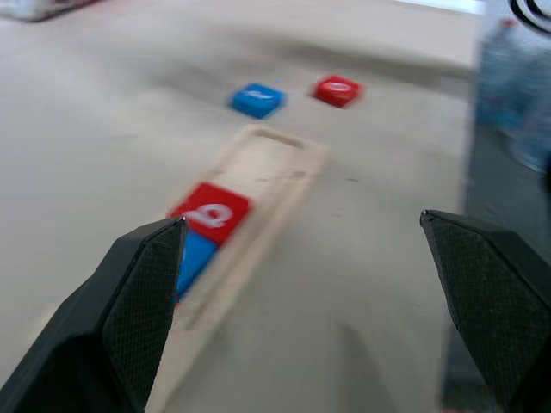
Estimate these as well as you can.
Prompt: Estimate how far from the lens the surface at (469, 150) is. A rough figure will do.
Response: 23cm.

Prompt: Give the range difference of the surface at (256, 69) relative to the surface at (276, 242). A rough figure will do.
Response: 14cm.

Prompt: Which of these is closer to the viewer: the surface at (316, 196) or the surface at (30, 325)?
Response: The surface at (30, 325).

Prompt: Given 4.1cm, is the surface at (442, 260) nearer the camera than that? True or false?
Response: False.

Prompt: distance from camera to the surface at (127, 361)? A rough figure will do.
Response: 6cm.

